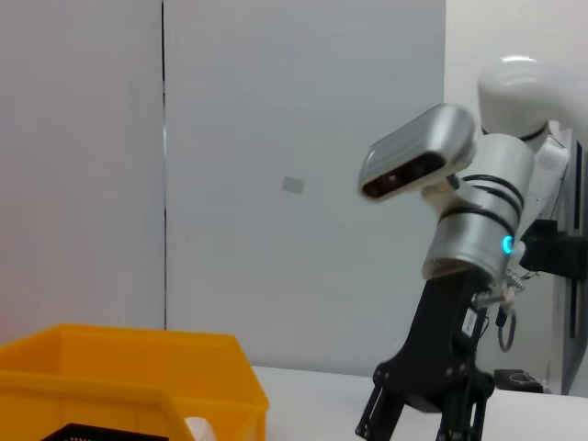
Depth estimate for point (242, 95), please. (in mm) 808 millimeters
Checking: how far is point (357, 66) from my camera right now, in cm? 76.9 centimeters
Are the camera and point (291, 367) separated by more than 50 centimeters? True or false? True
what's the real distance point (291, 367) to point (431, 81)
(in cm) 44.2 centimeters
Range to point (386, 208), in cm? 77.0 centimeters
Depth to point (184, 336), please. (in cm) 52.3 centimeters
